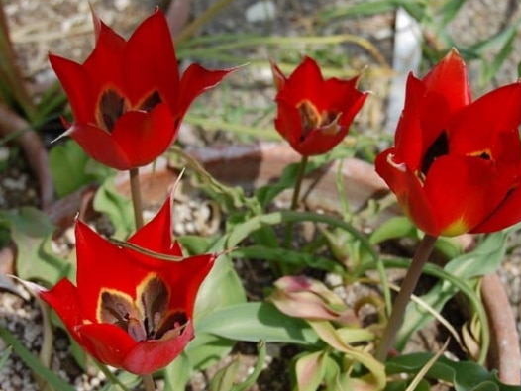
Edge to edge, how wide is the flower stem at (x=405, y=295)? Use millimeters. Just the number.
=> 8
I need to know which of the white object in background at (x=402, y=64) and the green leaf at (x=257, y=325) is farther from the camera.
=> white object in background
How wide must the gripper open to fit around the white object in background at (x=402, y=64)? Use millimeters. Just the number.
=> 24
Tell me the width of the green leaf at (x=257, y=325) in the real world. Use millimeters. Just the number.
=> 25
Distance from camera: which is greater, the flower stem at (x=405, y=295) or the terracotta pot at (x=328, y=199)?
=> terracotta pot
